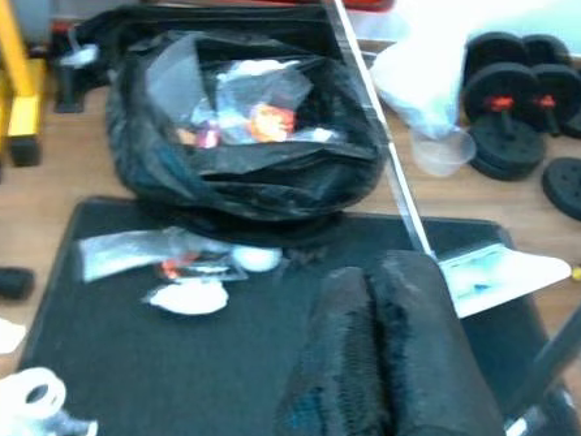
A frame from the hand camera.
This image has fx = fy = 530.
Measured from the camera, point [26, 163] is 108.1 centimeters away.
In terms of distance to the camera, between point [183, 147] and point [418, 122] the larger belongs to point [418, 122].
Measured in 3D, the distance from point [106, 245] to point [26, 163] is 27.8 centimeters.
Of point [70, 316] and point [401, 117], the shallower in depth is point [70, 316].
